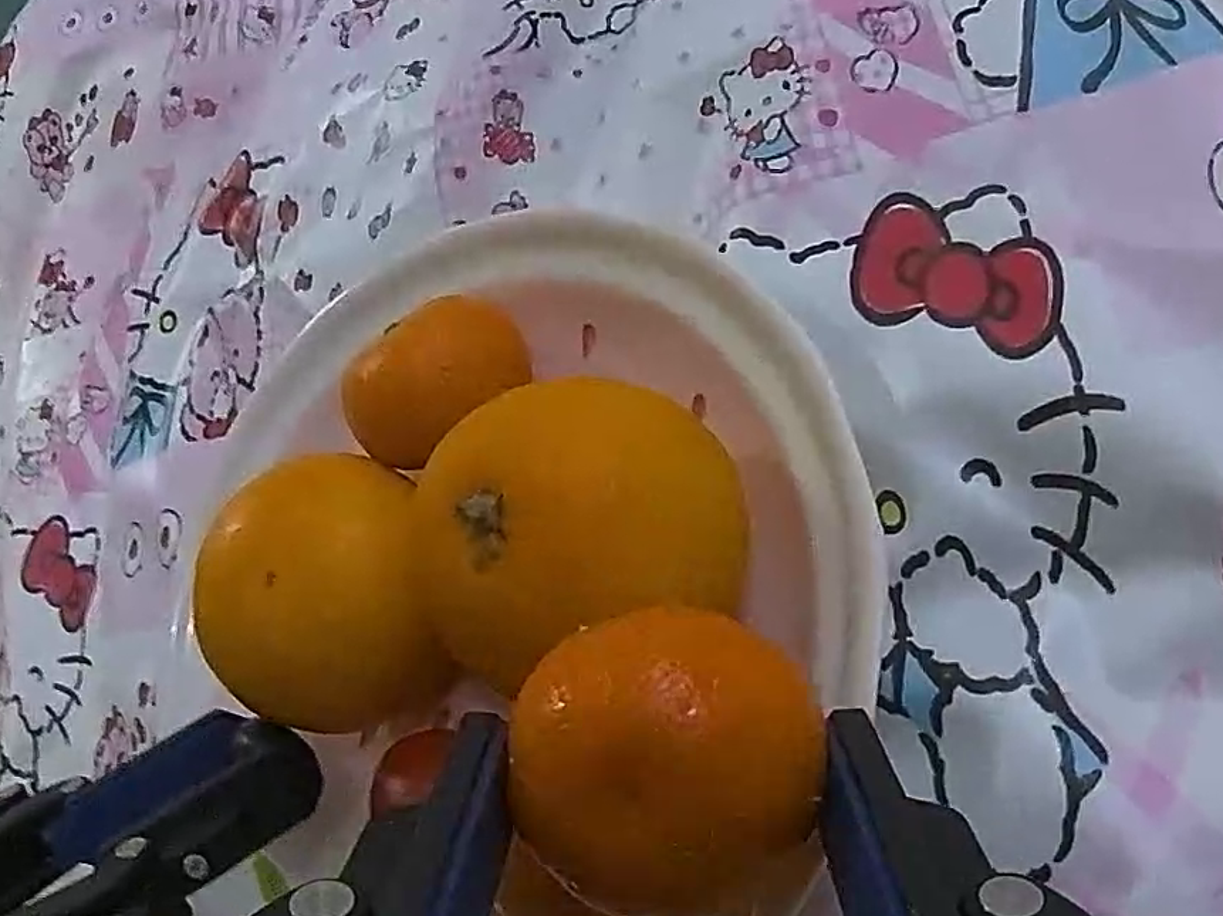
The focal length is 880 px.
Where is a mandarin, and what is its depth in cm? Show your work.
Position in the image: (669, 760)
Edges: (512, 764), (824, 764)
Size in pixels = 824 - 512 = 312 px
Real size ~ 3.9 cm
Distance = focal length * real size / size in pixels = 880 * 3.9 / 312 = 11.0 cm
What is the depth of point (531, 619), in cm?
14.0
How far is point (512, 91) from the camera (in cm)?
22.5
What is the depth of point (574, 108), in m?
0.220
